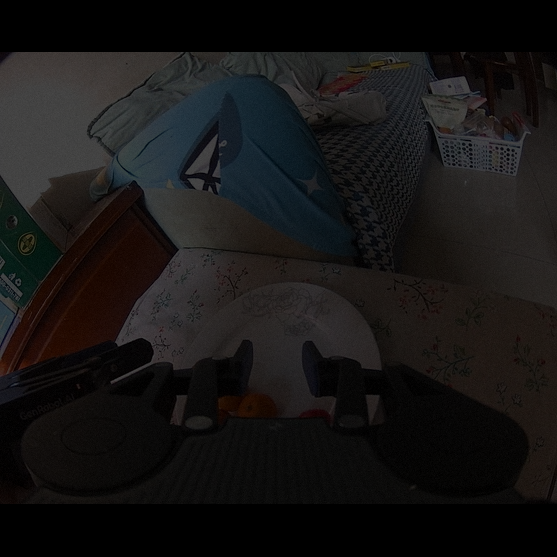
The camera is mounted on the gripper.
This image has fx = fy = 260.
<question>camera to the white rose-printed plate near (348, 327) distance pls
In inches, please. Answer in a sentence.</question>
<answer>Along the camera's viewing axis, the white rose-printed plate near (348, 327) is 8.4 inches out.</answer>
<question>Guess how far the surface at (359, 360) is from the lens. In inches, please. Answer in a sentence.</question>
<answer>The camera sees the surface at (359, 360) at a depth of 7.6 inches.</answer>
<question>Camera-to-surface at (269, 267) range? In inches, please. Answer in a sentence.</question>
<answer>From the lens, the surface at (269, 267) is about 12.2 inches away.</answer>
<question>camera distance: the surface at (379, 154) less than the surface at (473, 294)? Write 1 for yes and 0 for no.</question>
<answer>0</answer>
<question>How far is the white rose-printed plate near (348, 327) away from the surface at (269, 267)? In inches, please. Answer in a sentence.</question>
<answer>As the crow flies, the white rose-printed plate near (348, 327) to the surface at (269, 267) is 5.2 inches.</answer>
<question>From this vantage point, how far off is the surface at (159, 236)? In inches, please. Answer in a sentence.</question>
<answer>The depth of the surface at (159, 236) is 17.2 inches.</answer>
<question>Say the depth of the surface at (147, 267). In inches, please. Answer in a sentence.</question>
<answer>From the lens, the surface at (147, 267) is about 16.7 inches away.</answer>
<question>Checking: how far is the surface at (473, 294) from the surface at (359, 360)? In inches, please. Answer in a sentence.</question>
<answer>The estimated distance from the surface at (359, 360) to the surface at (473, 294) is 4.9 inches.</answer>
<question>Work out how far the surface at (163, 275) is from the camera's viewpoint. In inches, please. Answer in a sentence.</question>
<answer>The surface at (163, 275) is at a depth of 16.8 inches.</answer>
